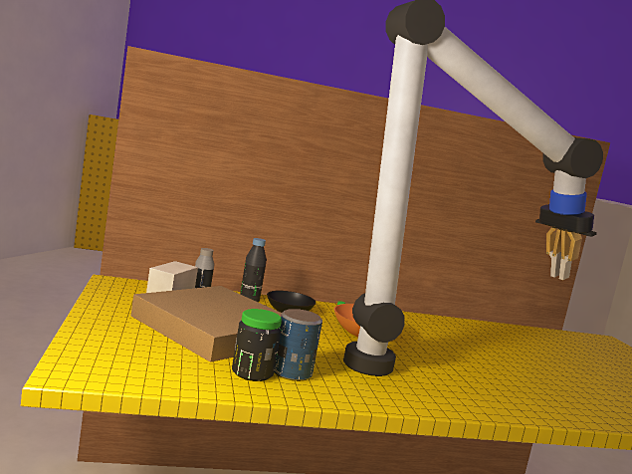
Where along the depth axis is the spot at (249,379), counting from the camera (m)? No need to be exact. Answer in JSON.
=> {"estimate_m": 1.03}
Could you estimate how far the bottle @ (204,268) is from the camera (m)? No need to be exact. Answer in JSON.
=> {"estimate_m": 1.45}
What's the as-the-crow-flies distance from the jar @ (257,345) to the bottle @ (204,268) (m)? No need to be exact. Answer in JSON.
=> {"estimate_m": 0.48}
Compute the depth of the jar @ (257,345) in camera coordinates. Use m. No need to be exact. Answer in JSON.
=> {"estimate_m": 1.01}
Which has more distance from the camera: the can @ (298,345) or the spot at (323,336)? Answer in JSON.
=> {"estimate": "spot at (323,336)"}
Could you estimate how far the spot at (415,134) is from the camera (m)? No need to be exact. Answer in JSON.
=> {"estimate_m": 1.10}
If you stretched a string from the can @ (298,345) straight to the spot at (249,379), how long would it be (m)? No need to be exact. Answer in JSON.
=> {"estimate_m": 0.10}
what is distance of the spot at (369,306) to the camera
Use m. No need to be exact. Answer in JSON.
=> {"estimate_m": 1.15}
